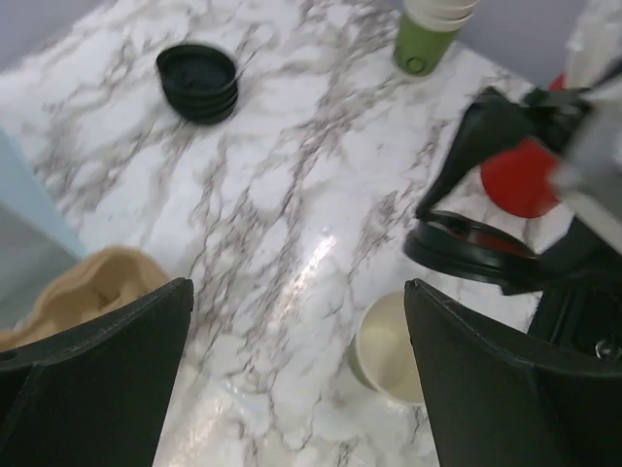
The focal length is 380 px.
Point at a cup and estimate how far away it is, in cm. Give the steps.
Location: (389, 348)
Edge pixels: (375, 302), (393, 399)
Size in the image = √((393 - 375)² + (399 - 302)²) = 99 px
True size ≈ 10.0 cm
Depth = focal length × true size / size in the image = 380 × 10.0 / 99 = 38.4 cm
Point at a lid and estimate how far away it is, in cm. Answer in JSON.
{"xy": [470, 249], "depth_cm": 21.4}
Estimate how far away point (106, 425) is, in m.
0.087
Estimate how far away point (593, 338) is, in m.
0.423
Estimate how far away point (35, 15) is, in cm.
48.4
